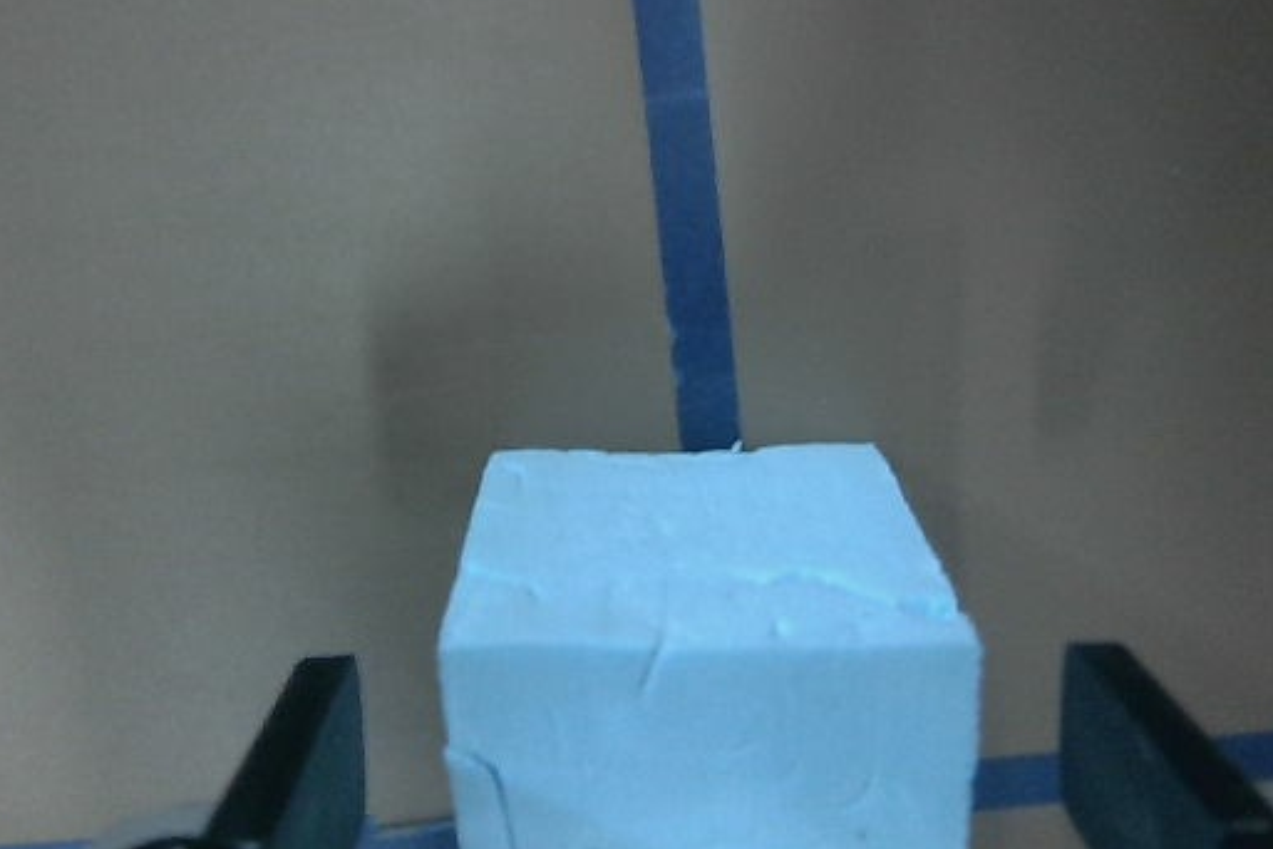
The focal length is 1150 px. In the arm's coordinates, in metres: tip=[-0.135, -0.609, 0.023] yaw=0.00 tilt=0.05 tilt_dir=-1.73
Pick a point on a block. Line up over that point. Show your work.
Block: at (708, 656)
Where the gripper would land: (703, 675)
Offset right in the picture: about -0.001 m
Offset up in the picture: about 0.019 m
Picture right, in the arm's axes = (cos(yaw), sin(yaw)) = (cos(0.00), sin(0.00)) = (1.000, 0.000)
Picture up, in the arm's axes = (-sin(yaw), cos(yaw)) = (0.000, 1.000)
Move = offset right * picture right + offset up * picture up = -0.001 * (1.000, 0.000) + 0.019 * (0.000, 1.000) = (-0.001, 0.019) m
New position = tip + move = (-0.135, -0.609) + (-0.001, 0.019) = (-0.136, -0.590) m
Distance to move = sqrt((-0.001)^2 + 0.019^2) = 0.019 m
Lined up to begin with (within 0.02 m)? 0.019 < 0.02, so yes
